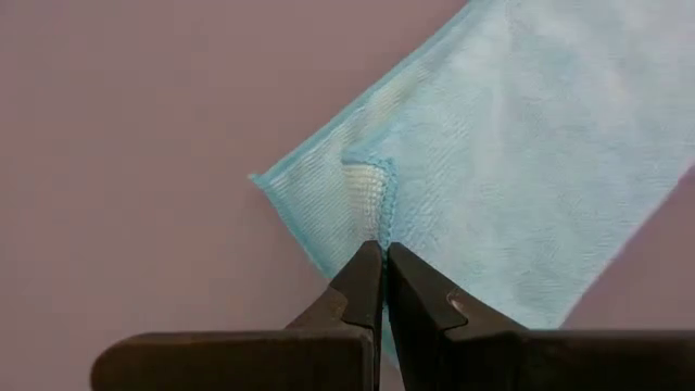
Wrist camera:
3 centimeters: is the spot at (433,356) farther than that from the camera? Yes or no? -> Yes
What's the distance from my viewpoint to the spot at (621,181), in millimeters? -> 182 millimeters
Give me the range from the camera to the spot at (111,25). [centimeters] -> 18.1 centimeters
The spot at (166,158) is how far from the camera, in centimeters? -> 17.4 centimeters
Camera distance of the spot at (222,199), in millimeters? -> 174 millimeters
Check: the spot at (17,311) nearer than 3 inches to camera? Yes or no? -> No
